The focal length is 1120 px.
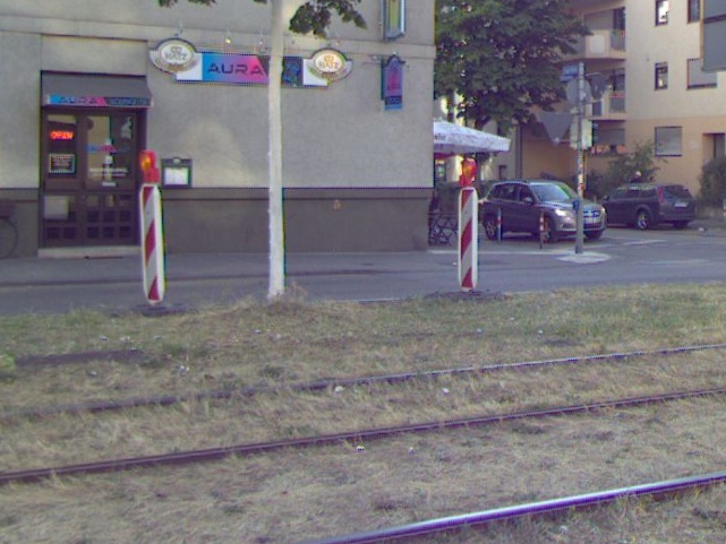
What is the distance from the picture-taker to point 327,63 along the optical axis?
21216mm

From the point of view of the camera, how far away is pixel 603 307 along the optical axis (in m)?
10.3

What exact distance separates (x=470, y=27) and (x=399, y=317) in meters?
37.6

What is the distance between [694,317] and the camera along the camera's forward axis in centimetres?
977

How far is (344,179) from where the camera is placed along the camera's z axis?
21.7m

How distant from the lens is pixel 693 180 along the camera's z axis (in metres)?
40.7

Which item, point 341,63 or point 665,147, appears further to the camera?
point 665,147

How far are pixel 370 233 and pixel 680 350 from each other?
1385cm

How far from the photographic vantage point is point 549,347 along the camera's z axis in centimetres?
853

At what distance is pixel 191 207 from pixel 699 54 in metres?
10.8

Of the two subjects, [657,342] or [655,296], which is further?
[655,296]

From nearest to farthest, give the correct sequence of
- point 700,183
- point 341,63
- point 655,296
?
point 655,296, point 341,63, point 700,183

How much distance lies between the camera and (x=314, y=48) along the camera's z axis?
21.1 m

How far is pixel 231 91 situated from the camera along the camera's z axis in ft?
67.7

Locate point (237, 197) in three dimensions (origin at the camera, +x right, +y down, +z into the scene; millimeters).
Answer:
(-2246, -1338, 20945)

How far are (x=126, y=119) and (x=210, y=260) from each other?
143 inches

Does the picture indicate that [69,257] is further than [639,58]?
No

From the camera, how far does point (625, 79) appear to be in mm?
49893

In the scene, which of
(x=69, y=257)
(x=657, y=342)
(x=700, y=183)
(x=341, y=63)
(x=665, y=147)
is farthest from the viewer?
(x=665, y=147)

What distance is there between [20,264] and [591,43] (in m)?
37.4

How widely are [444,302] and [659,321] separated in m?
2.18

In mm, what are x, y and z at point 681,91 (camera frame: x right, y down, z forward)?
(13690, -7428, 46311)

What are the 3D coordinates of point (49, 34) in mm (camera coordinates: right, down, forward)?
(-5206, -3872, 19436)
